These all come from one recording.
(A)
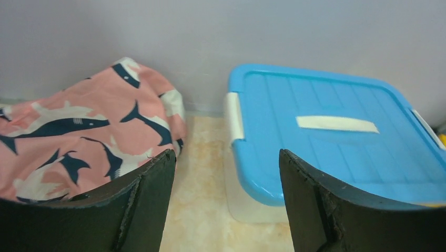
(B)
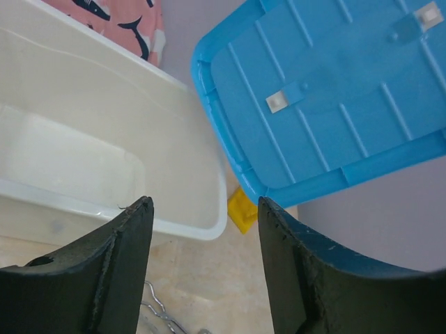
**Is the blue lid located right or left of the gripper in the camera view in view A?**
right

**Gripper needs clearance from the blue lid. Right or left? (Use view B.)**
left

